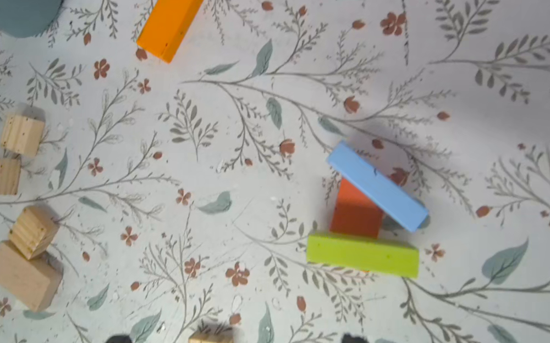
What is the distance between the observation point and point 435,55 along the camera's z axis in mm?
259

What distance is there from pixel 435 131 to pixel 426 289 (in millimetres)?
96

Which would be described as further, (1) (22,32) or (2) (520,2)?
(1) (22,32)

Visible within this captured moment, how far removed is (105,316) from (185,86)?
0.602ft

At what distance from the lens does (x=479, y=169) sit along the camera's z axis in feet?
0.82

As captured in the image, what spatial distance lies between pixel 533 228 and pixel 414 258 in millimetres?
89

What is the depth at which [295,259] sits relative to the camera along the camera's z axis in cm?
26.7

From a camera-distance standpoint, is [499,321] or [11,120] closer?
[499,321]

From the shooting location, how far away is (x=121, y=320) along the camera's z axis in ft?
0.93

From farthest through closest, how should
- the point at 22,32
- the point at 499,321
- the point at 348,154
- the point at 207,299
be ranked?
1. the point at 22,32
2. the point at 207,299
3. the point at 499,321
4. the point at 348,154

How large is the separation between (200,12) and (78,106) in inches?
5.14

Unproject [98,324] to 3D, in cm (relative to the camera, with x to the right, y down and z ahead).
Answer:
(-14.2, 11.4, 28.8)

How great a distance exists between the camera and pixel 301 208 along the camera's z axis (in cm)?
26.8

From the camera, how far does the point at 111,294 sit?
0.29m

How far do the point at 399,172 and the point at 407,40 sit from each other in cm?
8.6

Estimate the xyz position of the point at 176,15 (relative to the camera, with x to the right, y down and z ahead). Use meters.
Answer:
(-0.078, -0.116, 0.276)

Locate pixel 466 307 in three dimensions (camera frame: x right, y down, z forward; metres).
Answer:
(0.118, 0.078, 0.249)

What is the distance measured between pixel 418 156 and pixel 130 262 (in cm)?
22.5

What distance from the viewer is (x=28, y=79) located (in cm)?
31.2

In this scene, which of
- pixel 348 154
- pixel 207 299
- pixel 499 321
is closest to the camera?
pixel 348 154

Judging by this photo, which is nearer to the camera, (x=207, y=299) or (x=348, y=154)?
(x=348, y=154)

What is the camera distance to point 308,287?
26.5 cm

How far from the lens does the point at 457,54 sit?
25.7 cm
